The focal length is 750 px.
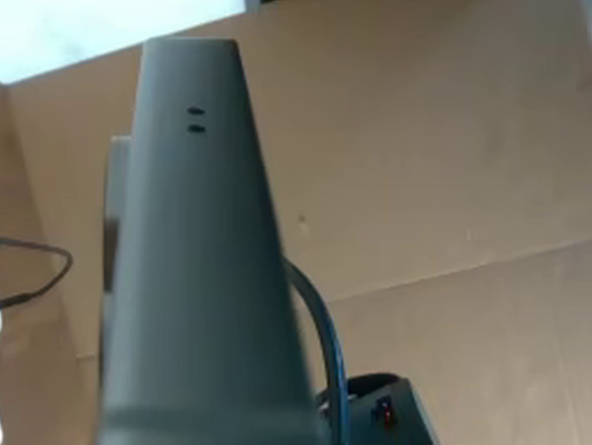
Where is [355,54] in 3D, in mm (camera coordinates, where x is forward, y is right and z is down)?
(1023, 72, -217)

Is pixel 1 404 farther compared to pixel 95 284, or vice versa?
pixel 95 284

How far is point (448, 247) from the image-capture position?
3.392 feet

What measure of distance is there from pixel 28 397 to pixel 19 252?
204 millimetres

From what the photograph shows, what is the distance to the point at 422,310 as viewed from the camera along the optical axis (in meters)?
1.04

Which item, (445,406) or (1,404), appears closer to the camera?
(1,404)

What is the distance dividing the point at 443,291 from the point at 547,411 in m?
0.21

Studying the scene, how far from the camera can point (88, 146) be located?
1036 millimetres

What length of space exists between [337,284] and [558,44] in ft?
1.33

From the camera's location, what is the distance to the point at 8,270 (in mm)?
864

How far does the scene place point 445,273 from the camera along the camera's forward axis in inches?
40.77

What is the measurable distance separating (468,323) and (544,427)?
0.17 meters

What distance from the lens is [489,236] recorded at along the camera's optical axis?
1.03m

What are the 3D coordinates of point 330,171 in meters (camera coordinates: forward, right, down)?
(1.030, 0.041, -0.066)

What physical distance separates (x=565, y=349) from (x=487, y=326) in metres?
0.10

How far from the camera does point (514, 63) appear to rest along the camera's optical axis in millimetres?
1019

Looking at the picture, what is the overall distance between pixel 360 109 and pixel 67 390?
0.54 meters

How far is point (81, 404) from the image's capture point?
3.307 ft

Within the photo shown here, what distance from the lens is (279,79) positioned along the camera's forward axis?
102.6 centimetres

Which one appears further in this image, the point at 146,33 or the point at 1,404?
the point at 146,33

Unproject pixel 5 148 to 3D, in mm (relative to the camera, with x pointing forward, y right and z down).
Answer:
(971, -390, -100)
